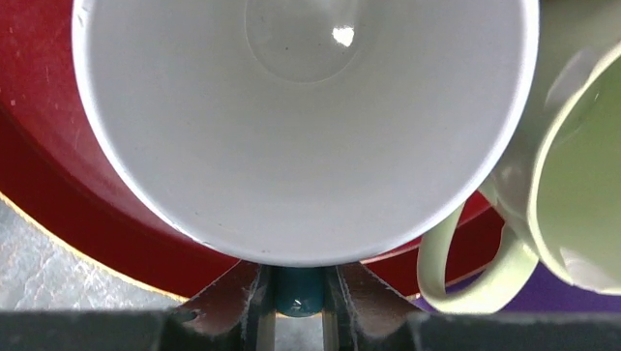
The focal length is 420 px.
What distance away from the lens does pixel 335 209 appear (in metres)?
0.097

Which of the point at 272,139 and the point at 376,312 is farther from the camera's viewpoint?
the point at 272,139

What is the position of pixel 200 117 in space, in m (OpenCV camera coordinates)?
(-0.029, -0.015, 0.109)

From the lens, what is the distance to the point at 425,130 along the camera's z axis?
0.100m

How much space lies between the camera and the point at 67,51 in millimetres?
169

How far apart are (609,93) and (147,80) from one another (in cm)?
17.4

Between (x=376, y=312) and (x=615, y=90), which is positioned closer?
(x=376, y=312)

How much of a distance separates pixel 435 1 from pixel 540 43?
0.037 meters

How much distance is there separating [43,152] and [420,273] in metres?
0.169

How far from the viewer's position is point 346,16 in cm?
14.9

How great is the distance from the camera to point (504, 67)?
0.086 m

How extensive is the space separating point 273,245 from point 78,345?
63mm

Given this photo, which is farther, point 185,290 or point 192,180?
point 185,290

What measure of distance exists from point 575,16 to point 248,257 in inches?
4.13

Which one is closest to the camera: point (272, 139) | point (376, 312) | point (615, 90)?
point (376, 312)

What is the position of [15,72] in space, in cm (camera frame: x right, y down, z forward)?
(-12.1, -4.3, 17.0)

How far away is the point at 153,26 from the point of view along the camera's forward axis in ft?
0.313

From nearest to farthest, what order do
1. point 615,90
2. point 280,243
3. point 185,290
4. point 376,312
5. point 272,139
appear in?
point 376,312 → point 280,243 → point 272,139 → point 615,90 → point 185,290

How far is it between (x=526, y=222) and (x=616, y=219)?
5.3 centimetres

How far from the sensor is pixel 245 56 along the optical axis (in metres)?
0.139

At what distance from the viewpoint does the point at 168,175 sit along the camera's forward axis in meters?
0.094

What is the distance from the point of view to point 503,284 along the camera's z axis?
5.26 inches

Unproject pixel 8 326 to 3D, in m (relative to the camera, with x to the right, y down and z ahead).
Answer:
(-0.024, 0.012, 0.033)
